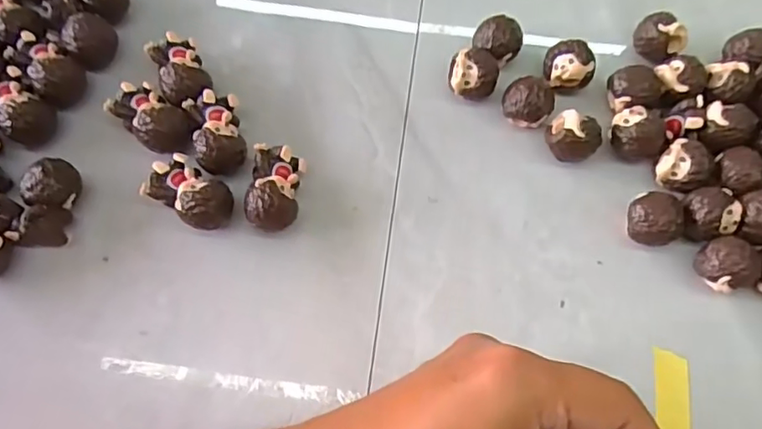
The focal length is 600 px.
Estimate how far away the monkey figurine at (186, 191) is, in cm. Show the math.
Edges: (151, 165), (231, 217)
Real span ≈ 4.4 cm
Apparent span = √((231 − 151)² + (217 − 165)²) = 95 px
Distance from the camera = focal length × real span ÷ apparent span = 600 × 4.4 ÷ 95 = 27.8 cm
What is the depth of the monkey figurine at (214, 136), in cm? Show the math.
Edges: (206, 87), (229, 174)
Real span ≈ 4.4 cm
Apparent span = √((229 − 206)² + (174 − 87)²) = 90 px
Distance from the camera = focal length × real span ÷ apparent span = 600 × 4.4 ÷ 90 = 29.3 cm
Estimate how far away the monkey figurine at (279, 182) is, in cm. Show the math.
Edges: (282, 145), (266, 231)
Real span ≈ 4.1 cm
Apparent span = √((282 − 266)² + (231 − 145)²) = 87 px
Distance from the camera = focal length × real span ÷ apparent span = 600 × 4.1 ÷ 87 = 28.3 cm
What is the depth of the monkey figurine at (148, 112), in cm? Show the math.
Edges: (117, 93), (186, 145)
Real span ≈ 4.3 cm
Apparent span = √((186 − 117)² + (145 − 93)²) = 86 px
Distance from the camera = focal length × real span ÷ apparent span = 600 × 4.3 ÷ 86 = 30.0 cm
